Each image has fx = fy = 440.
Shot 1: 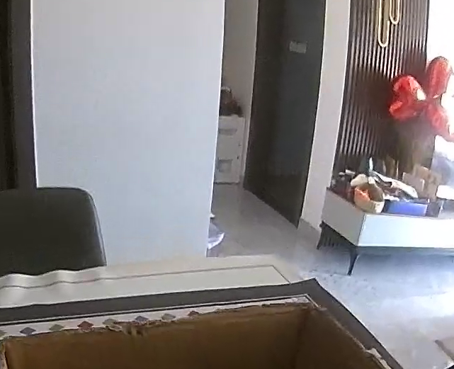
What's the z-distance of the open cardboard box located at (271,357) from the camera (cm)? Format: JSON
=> {"answer_cm": 32.1}
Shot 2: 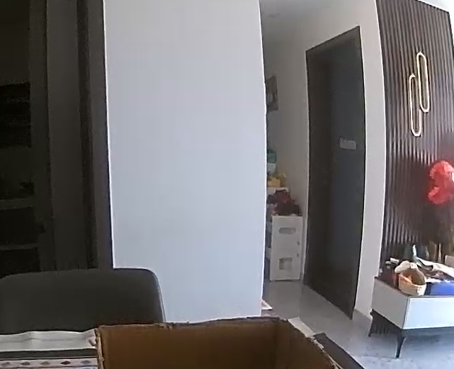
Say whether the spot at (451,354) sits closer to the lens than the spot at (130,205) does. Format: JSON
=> {"answer": false}
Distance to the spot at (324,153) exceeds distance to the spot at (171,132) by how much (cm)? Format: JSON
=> {"answer_cm": 217.1}
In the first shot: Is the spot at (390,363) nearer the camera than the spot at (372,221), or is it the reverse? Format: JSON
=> {"answer": "spot at (390,363)"}
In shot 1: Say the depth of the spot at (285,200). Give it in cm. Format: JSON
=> {"answer_cm": 330.4}
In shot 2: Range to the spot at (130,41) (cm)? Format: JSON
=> {"answer_cm": 154.5}
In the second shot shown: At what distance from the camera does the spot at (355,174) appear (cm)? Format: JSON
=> {"answer_cm": 328.9}
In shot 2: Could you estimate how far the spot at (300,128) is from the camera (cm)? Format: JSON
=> {"answer_cm": 394.3}
